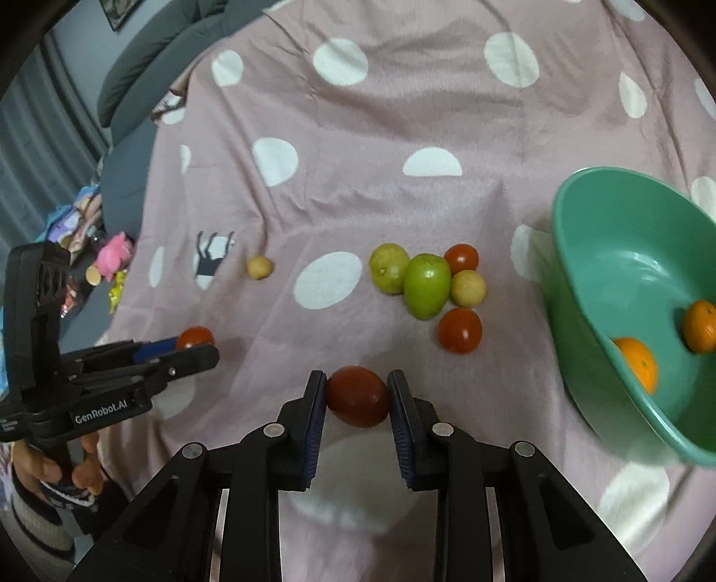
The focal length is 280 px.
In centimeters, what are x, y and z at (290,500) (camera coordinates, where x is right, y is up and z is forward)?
(-3.3, -9.7, 11.0)

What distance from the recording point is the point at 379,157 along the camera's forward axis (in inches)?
11.56

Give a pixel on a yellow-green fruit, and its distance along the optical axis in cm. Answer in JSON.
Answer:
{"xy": [389, 268], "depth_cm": 19.7}

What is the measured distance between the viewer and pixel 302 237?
0.312 m

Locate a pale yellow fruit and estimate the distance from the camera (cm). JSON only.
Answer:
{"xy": [467, 288], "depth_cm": 17.1}

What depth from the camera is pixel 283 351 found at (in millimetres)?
217

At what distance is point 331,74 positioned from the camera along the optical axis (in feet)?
0.780

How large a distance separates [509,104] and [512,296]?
0.242m

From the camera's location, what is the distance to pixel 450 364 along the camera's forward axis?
162 millimetres

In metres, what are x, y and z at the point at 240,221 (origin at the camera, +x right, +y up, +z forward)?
(-0.145, 0.106, 0.311)

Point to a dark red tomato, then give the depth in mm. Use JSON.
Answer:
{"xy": [358, 396], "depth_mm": 105}

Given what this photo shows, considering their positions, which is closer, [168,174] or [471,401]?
[471,401]

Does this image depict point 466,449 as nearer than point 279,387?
Yes

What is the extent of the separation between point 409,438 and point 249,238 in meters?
0.280

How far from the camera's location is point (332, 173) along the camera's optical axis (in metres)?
0.295

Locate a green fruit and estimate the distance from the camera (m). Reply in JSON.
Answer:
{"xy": [427, 284], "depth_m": 0.172}

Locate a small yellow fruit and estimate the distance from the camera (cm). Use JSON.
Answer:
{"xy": [260, 268], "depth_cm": 28.0}

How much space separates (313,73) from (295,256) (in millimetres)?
234

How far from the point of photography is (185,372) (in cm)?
14.9

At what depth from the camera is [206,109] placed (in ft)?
0.968

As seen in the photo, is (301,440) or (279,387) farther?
(279,387)

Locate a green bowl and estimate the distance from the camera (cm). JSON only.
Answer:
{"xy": [581, 268], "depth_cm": 15.4}

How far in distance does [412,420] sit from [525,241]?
151 millimetres
